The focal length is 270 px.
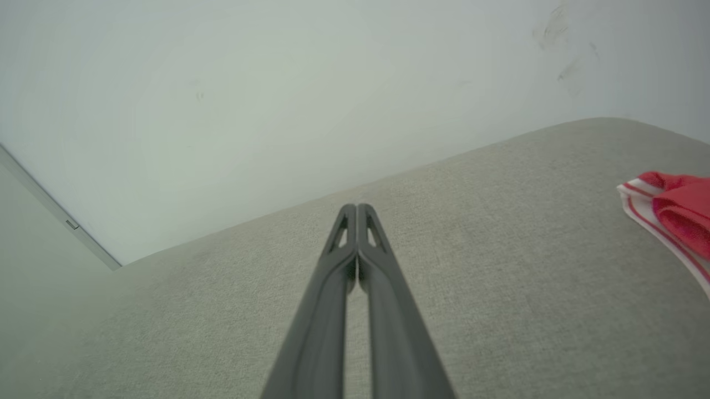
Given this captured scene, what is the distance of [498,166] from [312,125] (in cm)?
41.3

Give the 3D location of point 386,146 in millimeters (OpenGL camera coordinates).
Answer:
(77, 117, -635)

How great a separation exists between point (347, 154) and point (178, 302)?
1.452ft

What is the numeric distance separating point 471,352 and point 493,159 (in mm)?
286

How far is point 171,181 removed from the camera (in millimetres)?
737

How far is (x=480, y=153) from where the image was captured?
0.42 meters

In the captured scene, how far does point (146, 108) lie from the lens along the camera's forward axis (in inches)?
25.30

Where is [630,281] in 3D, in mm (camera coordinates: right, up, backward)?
(193, -60, -180)

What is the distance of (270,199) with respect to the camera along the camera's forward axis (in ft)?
2.41

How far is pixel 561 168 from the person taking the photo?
0.31 meters

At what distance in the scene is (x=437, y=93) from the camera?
22.49 inches

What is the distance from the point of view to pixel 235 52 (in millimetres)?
567

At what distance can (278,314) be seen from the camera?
0.891ft

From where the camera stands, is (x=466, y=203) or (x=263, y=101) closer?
(x=466, y=203)

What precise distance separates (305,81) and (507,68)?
0.41 m

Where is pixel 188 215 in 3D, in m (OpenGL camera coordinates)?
(-0.485, -0.057, -0.791)

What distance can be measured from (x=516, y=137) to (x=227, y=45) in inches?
23.10

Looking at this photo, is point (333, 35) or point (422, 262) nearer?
point (422, 262)

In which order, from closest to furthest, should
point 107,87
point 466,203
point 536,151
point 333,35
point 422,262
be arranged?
point 422,262
point 466,203
point 536,151
point 333,35
point 107,87

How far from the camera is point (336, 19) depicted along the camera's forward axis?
0.52 meters

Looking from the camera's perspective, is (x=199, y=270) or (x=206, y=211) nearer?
(x=199, y=270)

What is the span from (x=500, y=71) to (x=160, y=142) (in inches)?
31.88

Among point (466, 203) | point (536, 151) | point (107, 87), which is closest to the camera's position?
point (466, 203)
